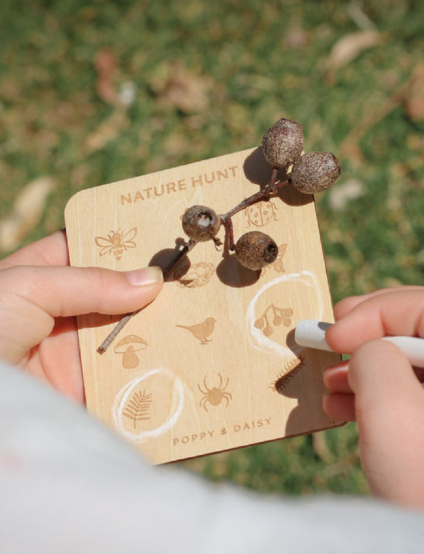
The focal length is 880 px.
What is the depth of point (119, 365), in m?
0.416
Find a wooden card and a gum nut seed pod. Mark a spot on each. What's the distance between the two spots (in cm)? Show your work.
Wooden card: at (202, 314), depth ≈ 41.5 cm
Gum nut seed pod: at (283, 142), depth ≈ 39.0 cm
Offset across the image ≈ 8.5 cm
Depth offset = 41.5 - 39.0 = 2.5 cm
Distance = √(offset across the image² + depth offset²) = √(8.5² + 2.5²) = 8.9 cm
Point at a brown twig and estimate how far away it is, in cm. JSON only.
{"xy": [191, 243], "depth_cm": 40.2}
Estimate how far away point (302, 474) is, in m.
0.544
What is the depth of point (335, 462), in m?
0.542
